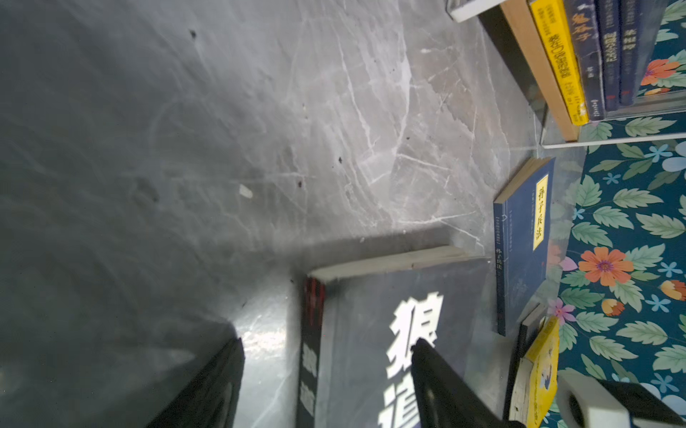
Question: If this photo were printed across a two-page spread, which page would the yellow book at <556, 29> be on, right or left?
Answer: right

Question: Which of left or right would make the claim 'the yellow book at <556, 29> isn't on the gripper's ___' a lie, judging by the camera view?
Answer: right

